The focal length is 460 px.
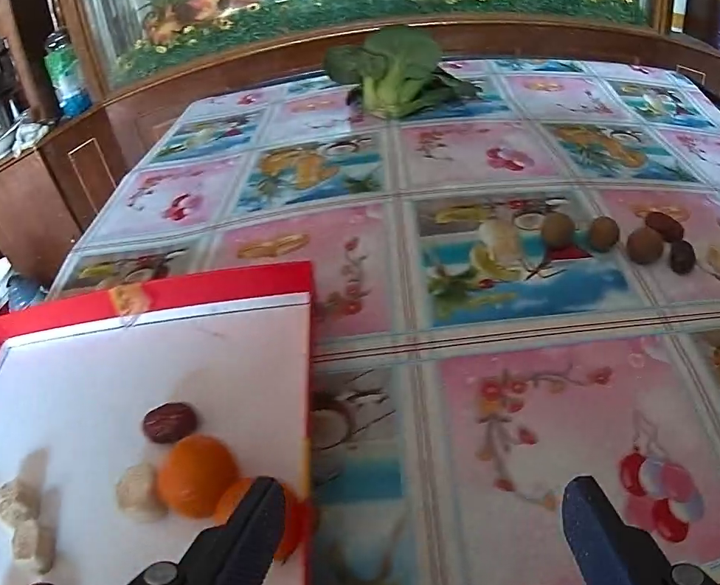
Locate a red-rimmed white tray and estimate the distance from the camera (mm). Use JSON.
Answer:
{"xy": [131, 309], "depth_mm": 253}

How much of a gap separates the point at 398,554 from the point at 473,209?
22.7cm

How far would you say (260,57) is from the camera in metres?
1.121

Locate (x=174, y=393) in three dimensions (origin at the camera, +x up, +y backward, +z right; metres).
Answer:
(-0.048, -0.214, -0.096)

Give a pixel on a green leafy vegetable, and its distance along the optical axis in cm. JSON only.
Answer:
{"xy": [395, 74], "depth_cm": 41.7}

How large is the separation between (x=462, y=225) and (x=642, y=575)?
0.251 meters

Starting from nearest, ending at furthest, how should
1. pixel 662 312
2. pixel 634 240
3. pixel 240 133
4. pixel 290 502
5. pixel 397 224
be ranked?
pixel 290 502 < pixel 662 312 < pixel 634 240 < pixel 397 224 < pixel 240 133

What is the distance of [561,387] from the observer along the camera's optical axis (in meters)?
0.188

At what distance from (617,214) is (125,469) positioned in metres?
0.337

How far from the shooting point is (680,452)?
150mm

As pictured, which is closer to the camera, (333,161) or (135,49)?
(333,161)

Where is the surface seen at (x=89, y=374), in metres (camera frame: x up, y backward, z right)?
(-0.041, -0.232, -0.162)

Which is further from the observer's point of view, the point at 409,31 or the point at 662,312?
the point at 409,31

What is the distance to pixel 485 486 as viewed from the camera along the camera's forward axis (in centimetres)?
16.0

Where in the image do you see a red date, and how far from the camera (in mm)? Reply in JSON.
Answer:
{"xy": [171, 421], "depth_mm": 186}

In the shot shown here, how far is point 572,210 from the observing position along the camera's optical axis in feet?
0.943

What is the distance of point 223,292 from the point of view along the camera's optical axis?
0.818 feet

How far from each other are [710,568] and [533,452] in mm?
92

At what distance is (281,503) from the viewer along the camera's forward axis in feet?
0.334

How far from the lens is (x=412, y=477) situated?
0.169m
